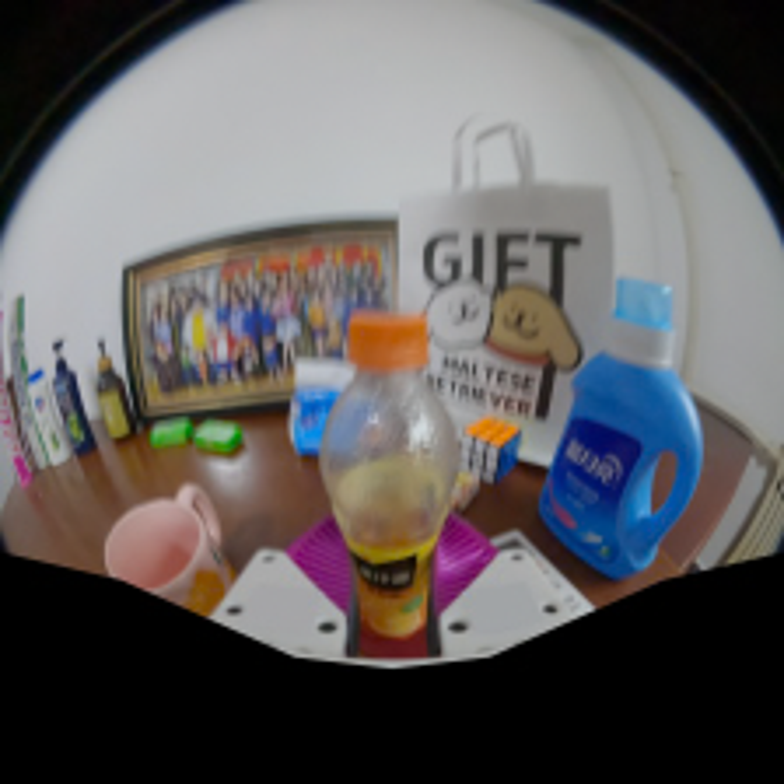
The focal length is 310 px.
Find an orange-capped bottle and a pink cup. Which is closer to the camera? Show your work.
Orange-capped bottle: pixel (390, 449), depth ≈ 9.5 cm
Pink cup: pixel (166, 547), depth ≈ 16.8 cm
Compare the depths: 9.5 < 16.8
Closer: orange-capped bottle
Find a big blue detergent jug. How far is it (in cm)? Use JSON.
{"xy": [631, 407], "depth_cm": 16.5}
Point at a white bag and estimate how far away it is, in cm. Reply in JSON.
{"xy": [512, 285], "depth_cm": 32.2}
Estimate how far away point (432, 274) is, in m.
0.400
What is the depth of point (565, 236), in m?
0.254
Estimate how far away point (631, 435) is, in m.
0.168
